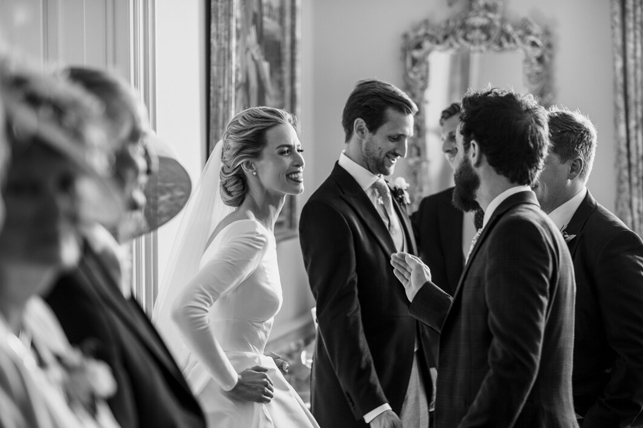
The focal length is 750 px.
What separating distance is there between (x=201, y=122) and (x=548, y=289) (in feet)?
9.46

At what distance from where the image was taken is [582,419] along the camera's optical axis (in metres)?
2.48

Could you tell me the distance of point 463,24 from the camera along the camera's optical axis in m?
7.28

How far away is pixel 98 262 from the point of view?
49.9 inches

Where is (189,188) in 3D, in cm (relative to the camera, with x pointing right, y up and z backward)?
(-29, 6, -166)

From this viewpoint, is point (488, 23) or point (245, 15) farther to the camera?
point (488, 23)

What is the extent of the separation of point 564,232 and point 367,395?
877 millimetres

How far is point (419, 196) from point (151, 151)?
239 inches

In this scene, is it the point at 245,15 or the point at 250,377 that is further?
the point at 245,15

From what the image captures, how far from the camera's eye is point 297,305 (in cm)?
707

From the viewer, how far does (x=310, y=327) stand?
284 inches

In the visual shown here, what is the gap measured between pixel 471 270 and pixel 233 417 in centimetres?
82

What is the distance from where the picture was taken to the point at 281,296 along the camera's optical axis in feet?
7.88

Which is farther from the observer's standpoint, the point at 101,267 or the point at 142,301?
the point at 142,301

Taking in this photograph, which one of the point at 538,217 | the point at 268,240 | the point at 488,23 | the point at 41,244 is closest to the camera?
the point at 41,244

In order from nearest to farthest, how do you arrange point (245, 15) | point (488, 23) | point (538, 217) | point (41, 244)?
point (41, 244) → point (538, 217) → point (245, 15) → point (488, 23)

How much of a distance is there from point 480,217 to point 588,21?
4302 mm

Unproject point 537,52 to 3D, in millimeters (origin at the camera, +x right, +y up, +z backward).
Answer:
(2076, 1561, -7192)

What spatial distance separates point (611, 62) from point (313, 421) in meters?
5.92

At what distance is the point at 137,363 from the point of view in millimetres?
1195

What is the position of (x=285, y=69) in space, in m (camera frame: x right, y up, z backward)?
(-0.31, 1.22, -6.30)

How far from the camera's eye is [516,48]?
285 inches

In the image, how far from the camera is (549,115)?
2736 millimetres
